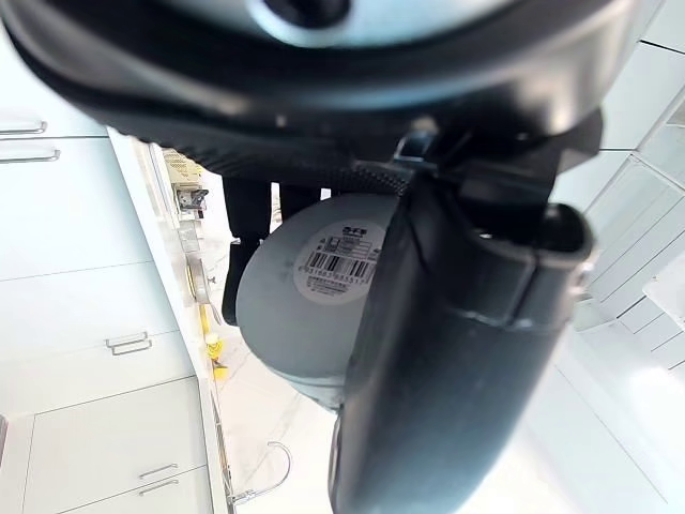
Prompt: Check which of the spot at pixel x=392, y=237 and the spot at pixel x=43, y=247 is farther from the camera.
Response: The spot at pixel x=43, y=247.

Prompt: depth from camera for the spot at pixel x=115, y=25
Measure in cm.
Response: 4.1cm.

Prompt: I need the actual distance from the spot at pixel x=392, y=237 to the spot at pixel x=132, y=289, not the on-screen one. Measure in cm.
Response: 130.2cm.

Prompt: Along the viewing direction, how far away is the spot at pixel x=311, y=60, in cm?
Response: 4.5cm.

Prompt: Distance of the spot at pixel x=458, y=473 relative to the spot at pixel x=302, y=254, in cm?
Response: 7.3cm.

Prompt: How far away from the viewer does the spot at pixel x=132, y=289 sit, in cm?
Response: 110.6cm.

